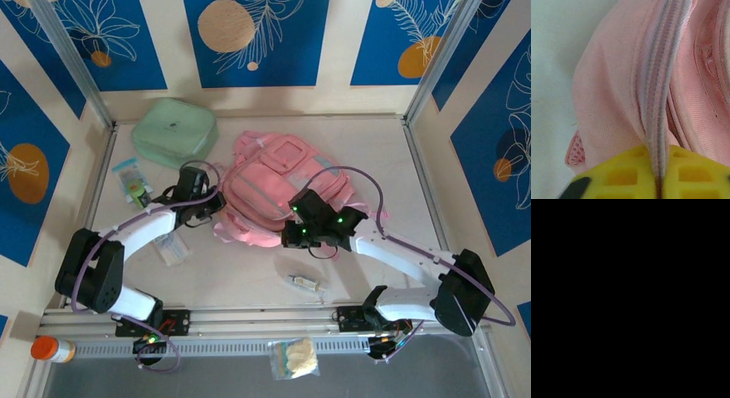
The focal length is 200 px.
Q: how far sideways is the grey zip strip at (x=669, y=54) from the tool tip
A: 0.3 centimetres right
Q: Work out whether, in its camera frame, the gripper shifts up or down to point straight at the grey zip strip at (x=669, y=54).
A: up
